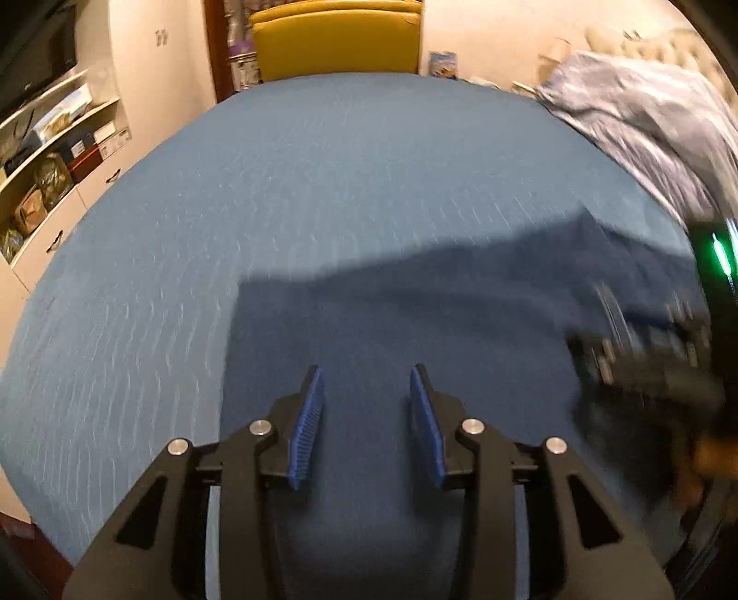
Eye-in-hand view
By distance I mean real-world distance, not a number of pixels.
Q1. Measure the spot at (342, 261) to the spot at (424, 339), straight line. Tell me briefly.
A1. ~0.083 m

Q2. Measure the spot at (228, 291) to the spot at (571, 144), straight line. Tell me briefly.
A2. ~0.821 m

Q3. Measure the spot at (549, 139) to the spot at (350, 297), straight line. Tell me briefly.
A3. ~0.665 m

Q4. How far off is the spot at (228, 291) from whoever took this picture? Tell me briefly.
A4. 0.186 m from the camera.

Q5. Tell me the distance from the viewpoint to the spot at (350, 297). Tell me briefly.
A5. 0.180 m or so.

Q6. What is the distance between the camera and the spot at (424, 339)? Tell me briefly.
A6. Approximately 0.160 m.

Q7. The spot at (549, 139) and the spot at (342, 261): which one is nearer to the camera? Tell me briefly.
A7. The spot at (342, 261) is the nearer one.

Q8. Give the depth of the spot at (571, 144) relative to the camera. Tell me briefly.
A8. Maybe 0.520 m.

